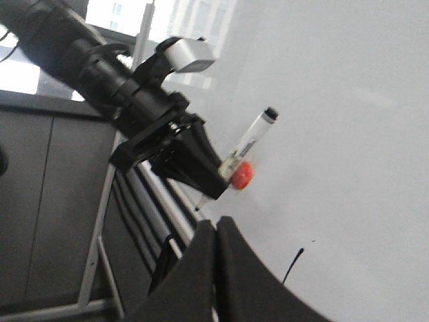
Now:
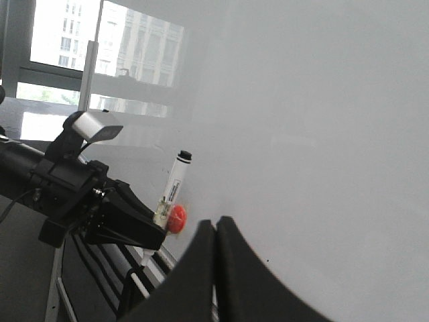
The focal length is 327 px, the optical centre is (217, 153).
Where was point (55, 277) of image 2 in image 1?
[96, 235]
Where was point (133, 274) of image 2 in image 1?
[171, 240]
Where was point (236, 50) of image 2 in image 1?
[292, 20]
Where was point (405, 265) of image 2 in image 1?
out of view
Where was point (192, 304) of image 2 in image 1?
on the gripper
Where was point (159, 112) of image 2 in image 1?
[202, 83]
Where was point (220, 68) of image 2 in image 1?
[273, 39]
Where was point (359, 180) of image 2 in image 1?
out of view
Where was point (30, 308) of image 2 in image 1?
[72, 262]
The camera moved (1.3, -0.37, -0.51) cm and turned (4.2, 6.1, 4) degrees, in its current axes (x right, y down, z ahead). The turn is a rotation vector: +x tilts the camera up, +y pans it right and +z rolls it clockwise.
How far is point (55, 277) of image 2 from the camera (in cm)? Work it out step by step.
In image 1: (96, 235)
Lens distortion: small
With the camera's turn undone = (96, 235) rotated by (-4.2, -6.1, -4) degrees = (59, 276)
Parallax in x = 59 - 55 = 4 px, too small to triangulate
Depth ≈ 102.9 cm
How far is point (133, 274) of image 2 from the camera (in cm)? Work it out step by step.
In image 1: (171, 240)
Lens distortion: small
With the camera's turn undone = (171, 240) rotated by (-4.2, -6.1, -4) degrees = (141, 273)
Parallax in x = 141 - 133 = 8 px, too small to triangulate
Depth ≈ 63.7 cm
